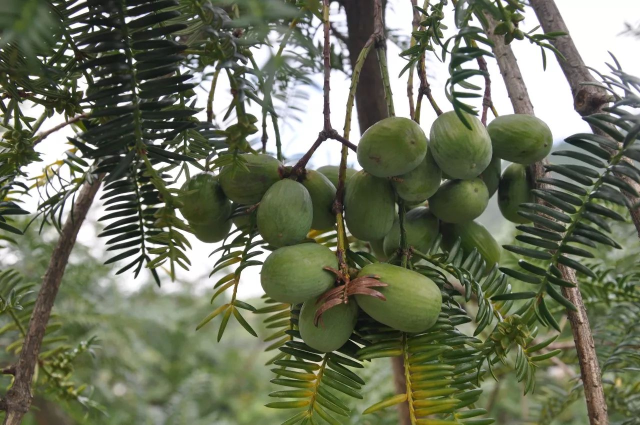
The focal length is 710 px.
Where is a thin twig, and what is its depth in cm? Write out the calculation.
Position in the image: (487, 90)
Opposite edges: (483, 57), (486, 125)
Size in pixels = √((486 - 483)² + (125 - 57)²) = 68 px
True size ≈ 2.9 cm
Depth = focal length · true size / size in pixels = 710 · 2.9 / 68 = 30.3 cm
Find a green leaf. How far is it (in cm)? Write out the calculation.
Position in the image: (514, 296)
Opposite edges: (491, 298), (537, 294)
Size in pixels = √((537 - 491)² + (298 - 294)²) = 46 px
True size ≈ 1.6 cm
Depth = focal length · true size / size in pixels = 710 · 1.6 / 46 = 24.7 cm
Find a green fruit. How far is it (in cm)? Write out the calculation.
Position in the image: (402, 298)
Opposite edges: (358, 274), (438, 315)
Size in pixels = √((438 - 358)² + (315 - 274)²) = 90 px
True size ≈ 3.1 cm
Depth = focal length · true size / size in pixels = 710 · 3.1 / 90 = 24.5 cm
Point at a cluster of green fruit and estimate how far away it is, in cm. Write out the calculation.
Position in the image: (375, 212)
Opposite edges: (198, 237), (549, 150)
Size in pixels = √((549 - 198)² + (237 - 150)²) = 362 px
True size ≈ 13.8 cm
Depth = focal length · true size / size in pixels = 710 · 13.8 / 362 = 27.1 cm
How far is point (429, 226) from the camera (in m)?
0.29
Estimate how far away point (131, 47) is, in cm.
22.8
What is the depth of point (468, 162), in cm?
26.4
